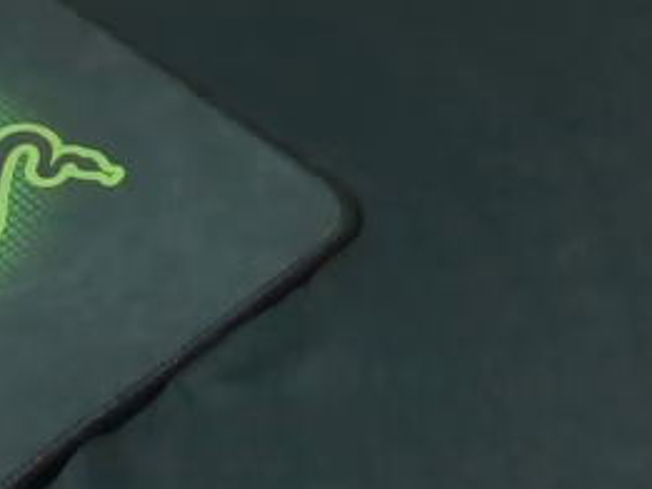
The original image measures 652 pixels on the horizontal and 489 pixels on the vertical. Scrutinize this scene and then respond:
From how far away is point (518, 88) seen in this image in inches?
21.25

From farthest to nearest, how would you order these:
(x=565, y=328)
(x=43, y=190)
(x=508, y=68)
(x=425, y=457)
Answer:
(x=508, y=68) → (x=43, y=190) → (x=565, y=328) → (x=425, y=457)

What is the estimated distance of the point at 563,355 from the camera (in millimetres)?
461

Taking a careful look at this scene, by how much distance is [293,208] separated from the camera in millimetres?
497

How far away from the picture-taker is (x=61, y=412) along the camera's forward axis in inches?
17.35

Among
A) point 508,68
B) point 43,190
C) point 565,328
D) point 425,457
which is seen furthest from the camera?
point 508,68

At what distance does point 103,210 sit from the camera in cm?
49.5

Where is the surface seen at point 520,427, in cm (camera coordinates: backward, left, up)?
(-44.4, -5.5, -5.2)

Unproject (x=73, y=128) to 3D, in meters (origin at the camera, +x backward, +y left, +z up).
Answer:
(-0.521, 0.087, 0.040)

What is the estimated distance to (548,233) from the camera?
49.4 cm

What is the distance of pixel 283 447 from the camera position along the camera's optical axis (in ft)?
1.435

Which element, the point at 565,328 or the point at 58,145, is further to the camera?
the point at 58,145

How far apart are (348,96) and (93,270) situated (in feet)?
0.387

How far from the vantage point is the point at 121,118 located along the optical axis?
1.721ft

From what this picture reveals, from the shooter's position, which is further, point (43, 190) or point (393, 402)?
point (43, 190)

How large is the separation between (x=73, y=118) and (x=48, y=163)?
23 millimetres

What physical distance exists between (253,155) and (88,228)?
63mm

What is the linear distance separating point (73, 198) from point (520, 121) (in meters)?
0.155

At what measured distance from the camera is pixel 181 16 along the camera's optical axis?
0.566 m

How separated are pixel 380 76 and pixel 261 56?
0.044 metres

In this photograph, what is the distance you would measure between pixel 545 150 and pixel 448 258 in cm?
5.9

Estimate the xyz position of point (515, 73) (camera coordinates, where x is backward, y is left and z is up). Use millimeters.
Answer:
(-546, -66, 60)

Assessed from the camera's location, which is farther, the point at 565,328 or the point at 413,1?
the point at 413,1
